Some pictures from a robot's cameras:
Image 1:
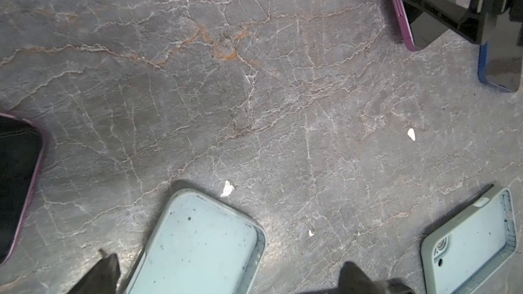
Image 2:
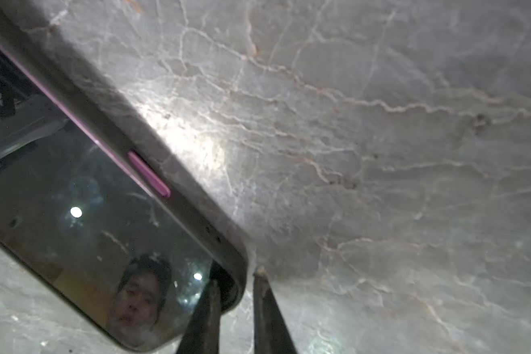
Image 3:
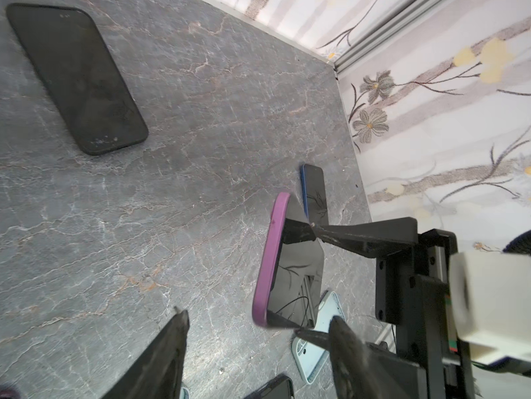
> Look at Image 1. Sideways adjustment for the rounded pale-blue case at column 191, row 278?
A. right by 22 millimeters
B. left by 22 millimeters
B
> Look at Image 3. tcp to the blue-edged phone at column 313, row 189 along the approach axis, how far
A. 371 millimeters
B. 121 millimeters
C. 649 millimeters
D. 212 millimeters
A
